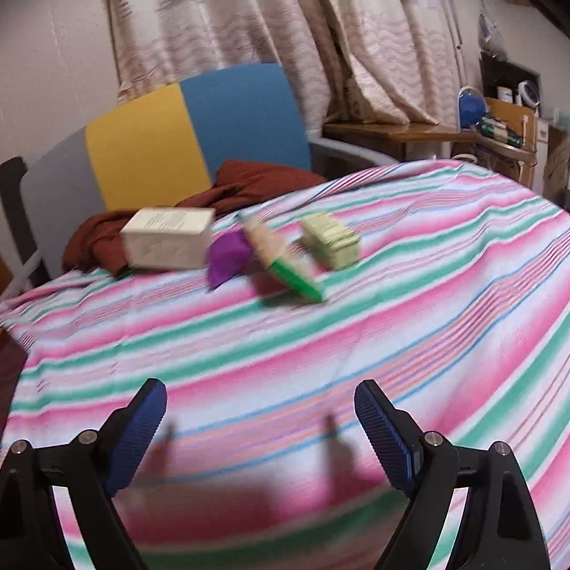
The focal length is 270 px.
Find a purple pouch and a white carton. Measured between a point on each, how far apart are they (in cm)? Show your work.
Purple pouch: pixel (229, 259), depth ~ 25.5 cm
White carton: pixel (169, 244), depth ~ 27.5 cm
Difference in the image plane ~ 7.1 cm
Depth difference = 27.5 - 25.5 = 2.0 cm
Distance = sqrt(difference in the image plane**2 + depth difference**2) = sqrt(7.1**2 + 2.0**2) = 7.4 cm
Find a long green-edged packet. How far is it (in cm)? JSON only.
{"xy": [283, 259], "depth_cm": 19.8}
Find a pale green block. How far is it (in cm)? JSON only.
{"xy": [332, 240], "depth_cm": 23.1}
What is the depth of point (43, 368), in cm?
22.0
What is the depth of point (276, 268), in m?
0.197
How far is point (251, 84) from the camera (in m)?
0.705
